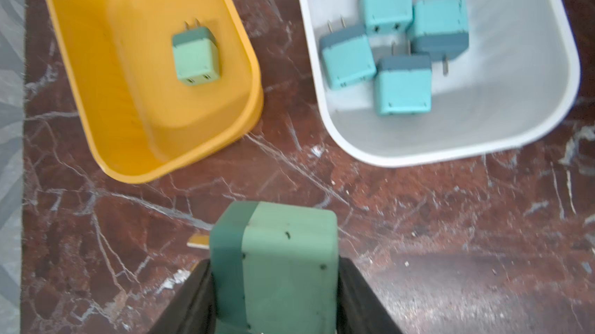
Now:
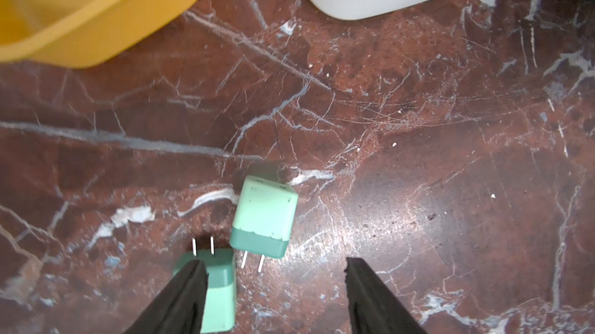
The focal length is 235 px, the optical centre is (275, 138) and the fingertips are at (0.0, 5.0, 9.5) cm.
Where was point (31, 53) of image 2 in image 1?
[156, 177]
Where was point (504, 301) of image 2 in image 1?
out of view
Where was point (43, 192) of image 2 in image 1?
[136, 246]
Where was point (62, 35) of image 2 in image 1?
[176, 166]
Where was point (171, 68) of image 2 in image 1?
[228, 172]
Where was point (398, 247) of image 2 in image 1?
out of view
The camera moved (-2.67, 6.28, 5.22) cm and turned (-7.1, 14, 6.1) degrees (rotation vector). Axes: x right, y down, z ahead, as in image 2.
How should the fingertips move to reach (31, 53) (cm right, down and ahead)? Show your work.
Same point in image 1: (156, 177)
Lens distortion: small
Corrected for the turn = (156, 177) rotated by (7.1, -14, -6.1) degrees = (79, 169)
Shift in y = 169 − 53 = 116 px
Pixels from centre = 169 − 138 = 31 px
Depth = (focal length × move down − pixels from centre × move ahead) ÷ shift = (235 × 6.28 − 31 × 5.22) ÷ 116 = (1475.8 − 161.82) ÷ 116 = 1313.98 ÷ 116 = 11.3 cm
Right of the camera ≈ -11.8 cm
Down from the camera ≈ -3.8 cm
Offset = (right, down, depth) − fingertips = (-11.8, -3.8, 11.3) − (0.0, 5.0, 9.5) = (-11.8, -8.8, 1.8) cm
Would the fingertips close on that exact spot? no
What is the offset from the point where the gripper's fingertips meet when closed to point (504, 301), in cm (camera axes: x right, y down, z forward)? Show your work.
Same point in image 1: out of view, so can't triangulate
Estimated depth ≈ 20.4 cm
Right of the camera ≈ 20.0 cm
Down from the camera ≈ 13.3 cm
Offset = (right, down, depth) − fingertips = (20.0, 13.3, 20.4) − (0.0, 5.0, 9.5) = (20.0, 8.3, 10.9) cm
Would the fingertips close on that exact spot? no
